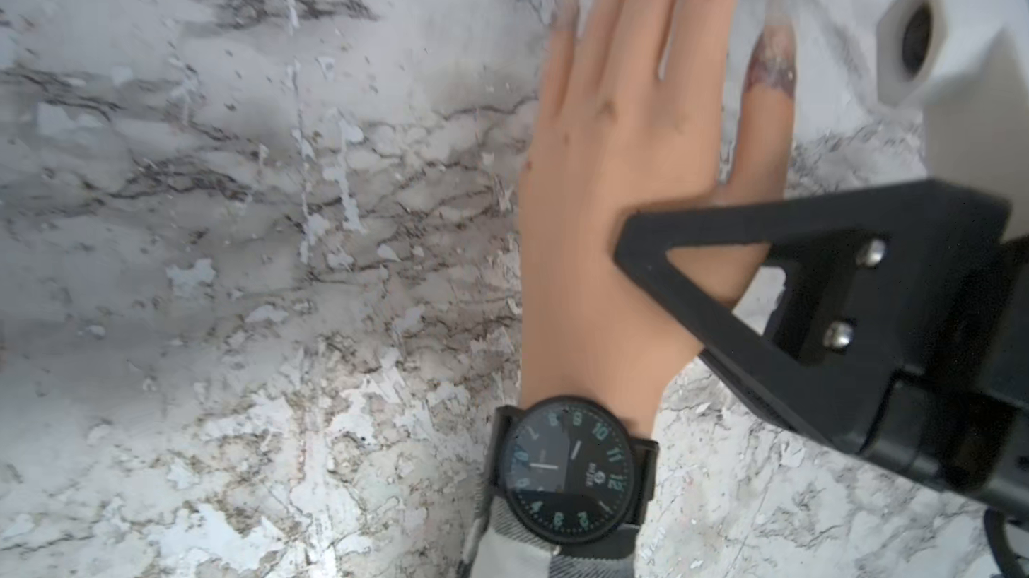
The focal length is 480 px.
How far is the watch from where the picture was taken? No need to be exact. 14 centimetres
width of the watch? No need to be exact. 5 centimetres
